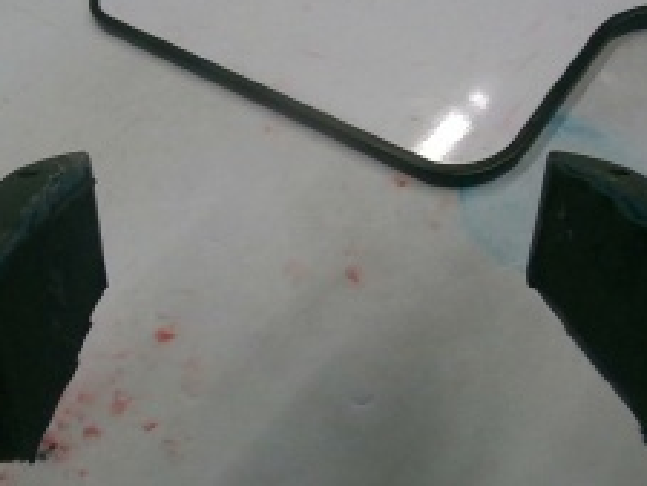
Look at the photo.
**Pick the farther one: point (251, 404) or point (67, 314).
A. point (251, 404)
B. point (67, 314)**
A. point (251, 404)

**distance point (142, 452) and point (234, 191)
A. 69 mm
B. 151 mm
C. 15 mm
D. 32 mm**
A. 69 mm

**What distance separates point (234, 191) from the camera?
A. 164 mm
B. 282 mm**
A. 164 mm

**I'd like the distance from the camera to point (398, 76).
A. 84 mm
B. 175 mm**
B. 175 mm

